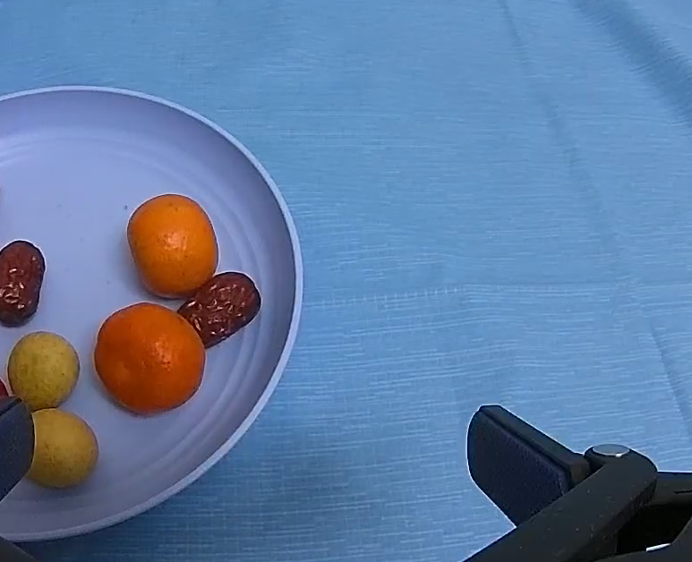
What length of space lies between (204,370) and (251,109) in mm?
146

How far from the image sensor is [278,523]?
0.217m

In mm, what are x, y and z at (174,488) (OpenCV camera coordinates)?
(-50, 63, 191)

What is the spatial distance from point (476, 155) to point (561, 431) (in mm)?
144

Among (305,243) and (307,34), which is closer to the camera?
(305,243)

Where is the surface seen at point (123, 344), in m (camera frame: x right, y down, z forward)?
(-0.072, 0.021, 0.211)

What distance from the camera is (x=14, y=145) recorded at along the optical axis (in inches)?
10.96

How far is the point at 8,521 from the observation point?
190 millimetres

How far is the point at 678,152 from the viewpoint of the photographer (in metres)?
0.349

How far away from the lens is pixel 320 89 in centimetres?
33.7

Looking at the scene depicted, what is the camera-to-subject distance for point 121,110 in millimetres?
282

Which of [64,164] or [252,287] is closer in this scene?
[252,287]

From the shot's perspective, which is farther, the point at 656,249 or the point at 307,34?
the point at 307,34

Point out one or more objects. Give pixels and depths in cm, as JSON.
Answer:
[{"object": "pale lilac plate", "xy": [79, 116], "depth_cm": 28.3}, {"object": "blue tablecloth", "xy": [571, 188], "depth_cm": 32.1}]

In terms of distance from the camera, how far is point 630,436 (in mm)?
250

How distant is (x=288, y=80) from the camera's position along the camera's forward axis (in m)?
0.339

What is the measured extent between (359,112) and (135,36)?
0.440 ft

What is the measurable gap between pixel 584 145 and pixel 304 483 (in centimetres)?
23.1
